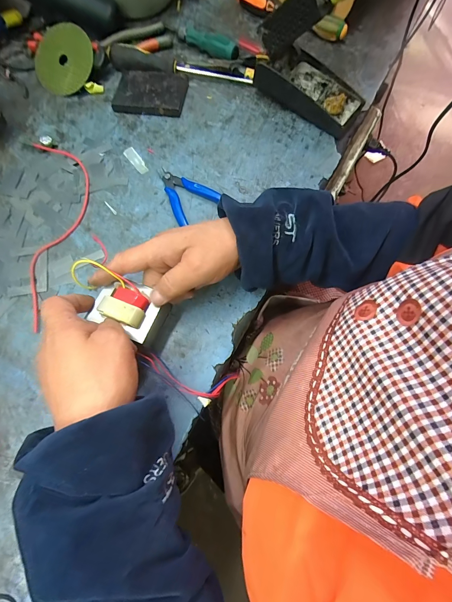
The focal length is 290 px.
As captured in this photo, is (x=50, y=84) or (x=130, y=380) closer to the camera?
(x=130, y=380)

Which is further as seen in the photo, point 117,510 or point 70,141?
point 70,141

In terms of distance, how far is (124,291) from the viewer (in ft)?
0.973

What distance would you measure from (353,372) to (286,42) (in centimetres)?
44.9

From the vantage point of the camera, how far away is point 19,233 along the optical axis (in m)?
0.378

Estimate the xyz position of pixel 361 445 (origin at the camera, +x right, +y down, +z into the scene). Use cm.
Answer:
(7.8, 8.3, 16.6)

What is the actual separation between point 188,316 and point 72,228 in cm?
19.9

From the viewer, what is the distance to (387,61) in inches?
19.61

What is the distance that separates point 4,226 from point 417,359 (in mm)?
478

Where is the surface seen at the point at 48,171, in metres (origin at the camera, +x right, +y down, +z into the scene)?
(-0.255, -0.186, 0.414)

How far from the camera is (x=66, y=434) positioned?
178 mm

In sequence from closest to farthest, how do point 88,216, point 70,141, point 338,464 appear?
point 338,464 → point 88,216 → point 70,141

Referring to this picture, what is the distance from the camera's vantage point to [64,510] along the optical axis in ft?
0.570

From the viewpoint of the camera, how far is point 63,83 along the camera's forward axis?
45.7cm

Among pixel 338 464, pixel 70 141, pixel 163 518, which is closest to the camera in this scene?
pixel 338 464

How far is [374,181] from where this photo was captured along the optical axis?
1406 millimetres

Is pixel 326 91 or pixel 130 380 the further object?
pixel 326 91

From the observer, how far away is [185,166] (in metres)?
0.416

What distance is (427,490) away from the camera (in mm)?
131

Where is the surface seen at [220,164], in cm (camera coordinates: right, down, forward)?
(-0.8, -20.0, 41.9)

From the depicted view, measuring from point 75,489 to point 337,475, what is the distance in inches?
6.08

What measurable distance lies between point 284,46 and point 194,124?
0.160 meters

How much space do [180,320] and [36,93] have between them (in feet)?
1.480
